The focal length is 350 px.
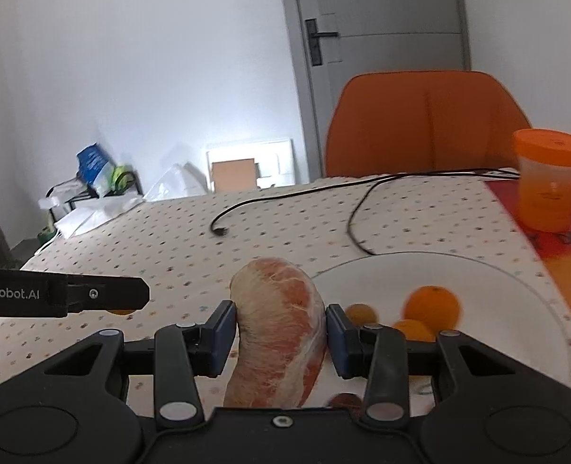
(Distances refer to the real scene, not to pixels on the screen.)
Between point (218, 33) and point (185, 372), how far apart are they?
1806mm

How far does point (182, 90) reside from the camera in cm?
169.2

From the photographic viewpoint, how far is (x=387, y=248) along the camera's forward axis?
1.199 feet

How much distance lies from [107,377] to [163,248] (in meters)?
0.401

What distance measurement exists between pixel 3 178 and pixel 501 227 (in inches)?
119.67

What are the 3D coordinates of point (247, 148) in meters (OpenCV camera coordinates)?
(-0.193, -0.430, 1.779)

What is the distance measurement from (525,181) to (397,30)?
1.411m

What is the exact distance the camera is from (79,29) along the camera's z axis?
155.2 centimetres

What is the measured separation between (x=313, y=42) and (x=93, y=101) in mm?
1306

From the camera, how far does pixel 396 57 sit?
1.474m

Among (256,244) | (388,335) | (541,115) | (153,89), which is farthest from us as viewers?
(153,89)

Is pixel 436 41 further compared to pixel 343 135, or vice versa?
pixel 436 41

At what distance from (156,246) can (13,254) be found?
2663 mm

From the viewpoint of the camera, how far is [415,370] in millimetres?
86

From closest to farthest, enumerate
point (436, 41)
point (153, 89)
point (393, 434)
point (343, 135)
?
point (393, 434)
point (343, 135)
point (436, 41)
point (153, 89)

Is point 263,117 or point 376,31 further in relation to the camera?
point 263,117

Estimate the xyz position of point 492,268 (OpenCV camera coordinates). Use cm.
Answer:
(16.3, 2.9, 24.3)

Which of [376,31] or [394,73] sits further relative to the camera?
[376,31]

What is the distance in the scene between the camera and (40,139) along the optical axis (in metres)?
1.911

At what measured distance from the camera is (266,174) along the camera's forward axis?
1824 millimetres

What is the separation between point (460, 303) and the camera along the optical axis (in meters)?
0.245

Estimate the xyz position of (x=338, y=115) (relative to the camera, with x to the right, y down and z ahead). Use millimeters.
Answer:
(109, -239, 692)

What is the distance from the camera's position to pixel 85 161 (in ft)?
5.629
